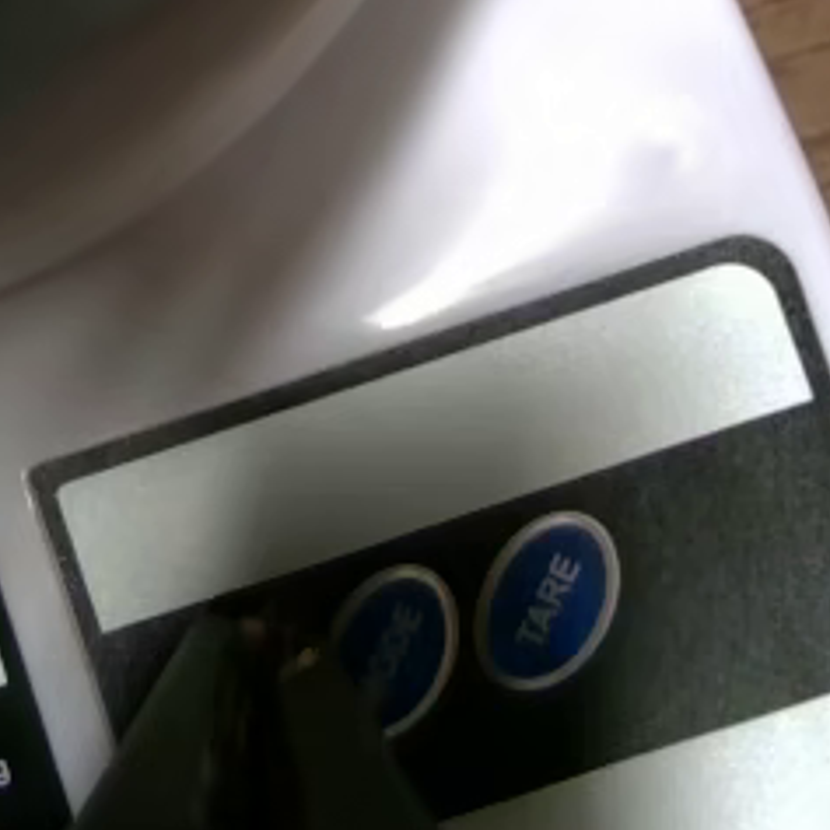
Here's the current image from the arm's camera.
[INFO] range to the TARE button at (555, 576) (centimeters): 9.6
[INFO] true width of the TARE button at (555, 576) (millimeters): 11
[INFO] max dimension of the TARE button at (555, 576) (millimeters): 16
